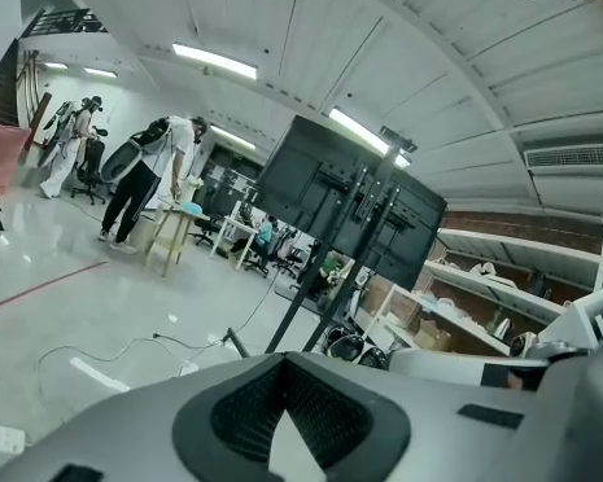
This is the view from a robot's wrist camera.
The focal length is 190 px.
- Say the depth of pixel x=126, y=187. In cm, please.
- Roughly 145.7 centimeters from the viewpoint.
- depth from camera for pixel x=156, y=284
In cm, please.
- Roughly 147.0 centimeters.
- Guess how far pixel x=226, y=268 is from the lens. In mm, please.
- About 2971 millimeters from the camera.
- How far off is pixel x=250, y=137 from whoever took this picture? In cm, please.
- 445.0 centimeters or so.
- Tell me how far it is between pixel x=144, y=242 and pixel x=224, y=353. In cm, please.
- About 162.3 centimeters.
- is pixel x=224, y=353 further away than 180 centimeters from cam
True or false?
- False
